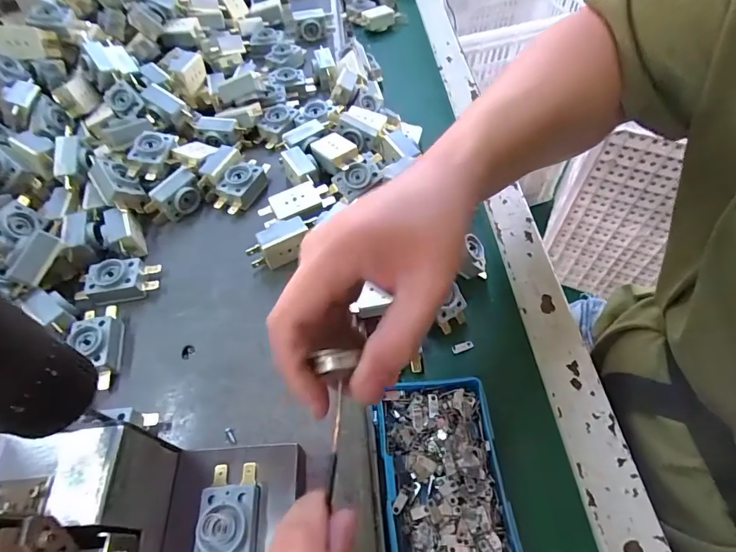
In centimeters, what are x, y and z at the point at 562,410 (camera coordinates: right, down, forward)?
(13.4, 9.3, 29.1)

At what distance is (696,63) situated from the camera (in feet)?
0.811

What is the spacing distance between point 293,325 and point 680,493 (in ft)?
0.908

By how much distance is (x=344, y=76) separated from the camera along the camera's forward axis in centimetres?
42.6

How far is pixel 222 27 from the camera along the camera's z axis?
475 mm

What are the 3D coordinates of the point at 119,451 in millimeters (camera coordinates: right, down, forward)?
(-109, 77, 186)

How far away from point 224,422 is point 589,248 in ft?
3.280

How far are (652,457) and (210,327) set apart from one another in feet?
1.032

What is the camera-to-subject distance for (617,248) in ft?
3.259

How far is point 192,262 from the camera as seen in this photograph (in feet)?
1.122

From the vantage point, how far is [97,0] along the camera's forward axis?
0.432 metres

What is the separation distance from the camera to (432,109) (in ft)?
2.196

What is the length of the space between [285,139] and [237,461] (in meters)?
0.268

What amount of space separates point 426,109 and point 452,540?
23.27 inches

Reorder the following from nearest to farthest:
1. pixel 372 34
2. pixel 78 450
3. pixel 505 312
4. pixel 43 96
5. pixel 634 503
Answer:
pixel 78 450 → pixel 634 503 → pixel 505 312 → pixel 43 96 → pixel 372 34

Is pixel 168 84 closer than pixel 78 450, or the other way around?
pixel 78 450

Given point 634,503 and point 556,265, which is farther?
point 556,265

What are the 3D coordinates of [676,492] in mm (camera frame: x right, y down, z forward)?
(198, 139, 272)

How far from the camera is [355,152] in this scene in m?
0.356

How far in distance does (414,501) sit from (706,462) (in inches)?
7.45

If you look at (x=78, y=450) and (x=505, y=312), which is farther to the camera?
(x=505, y=312)

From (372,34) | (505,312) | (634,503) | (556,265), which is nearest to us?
(634,503)

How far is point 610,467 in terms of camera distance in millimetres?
271
